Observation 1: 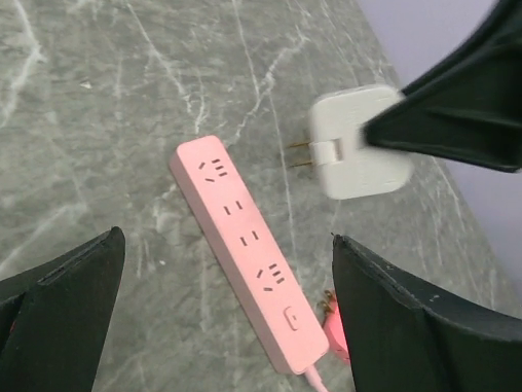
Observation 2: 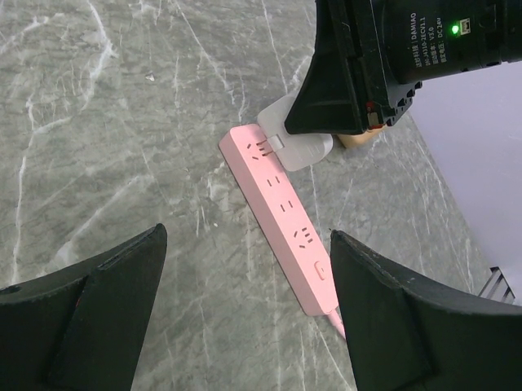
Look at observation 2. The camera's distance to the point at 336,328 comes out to 33 centimetres.
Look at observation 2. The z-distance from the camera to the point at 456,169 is 68 centimetres.
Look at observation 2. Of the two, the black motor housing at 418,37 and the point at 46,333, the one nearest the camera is the point at 46,333.
